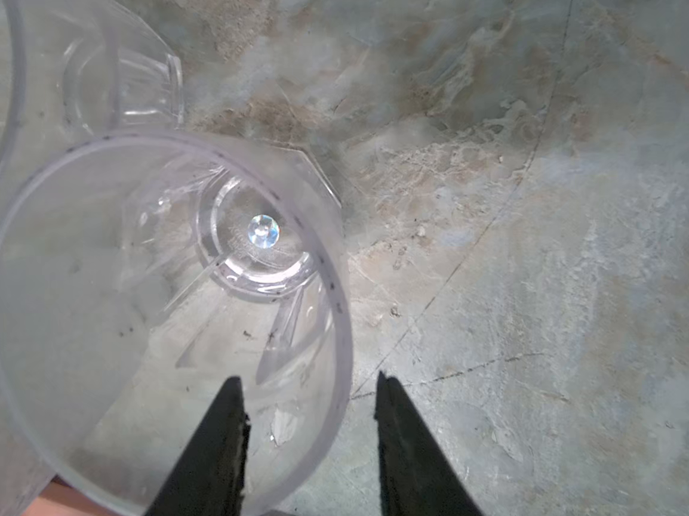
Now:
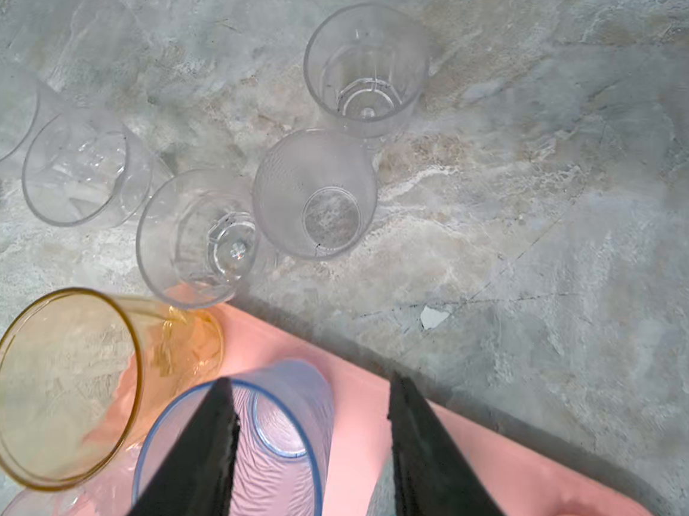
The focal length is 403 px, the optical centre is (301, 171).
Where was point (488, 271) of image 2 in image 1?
[378, 339]
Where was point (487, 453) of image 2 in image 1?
out of view
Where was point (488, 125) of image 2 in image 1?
[337, 56]
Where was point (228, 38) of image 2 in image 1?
out of view
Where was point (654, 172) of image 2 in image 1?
[686, 73]
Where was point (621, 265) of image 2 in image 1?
[619, 285]
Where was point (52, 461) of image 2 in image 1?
out of view
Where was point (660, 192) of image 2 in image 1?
out of view
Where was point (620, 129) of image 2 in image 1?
out of view
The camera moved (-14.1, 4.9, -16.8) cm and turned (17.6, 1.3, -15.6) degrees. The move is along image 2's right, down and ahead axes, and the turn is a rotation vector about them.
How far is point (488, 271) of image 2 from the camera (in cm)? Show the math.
In image 1: (378, 339)
Lens distortion: small, but non-square pixels can throw off triangulation
Estimated depth ≈ 30.9 cm
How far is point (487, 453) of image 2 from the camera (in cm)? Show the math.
In image 1: out of view, so can't triangulate
Estimated depth ≈ 27.5 cm
